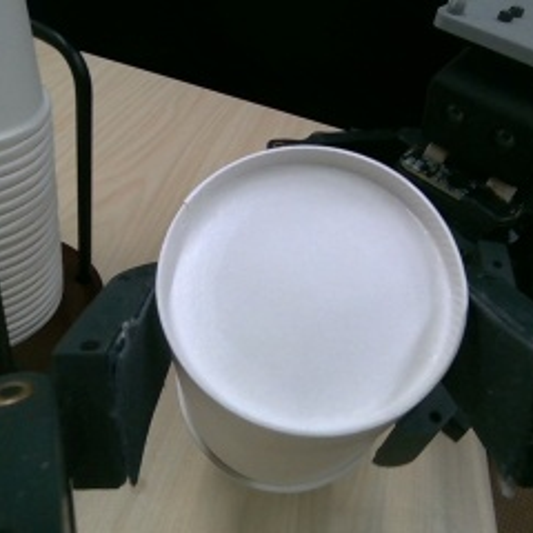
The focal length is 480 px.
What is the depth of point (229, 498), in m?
0.193
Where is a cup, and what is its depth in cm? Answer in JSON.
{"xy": [312, 289], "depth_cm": 8.3}
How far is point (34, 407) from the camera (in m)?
0.063
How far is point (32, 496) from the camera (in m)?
0.050
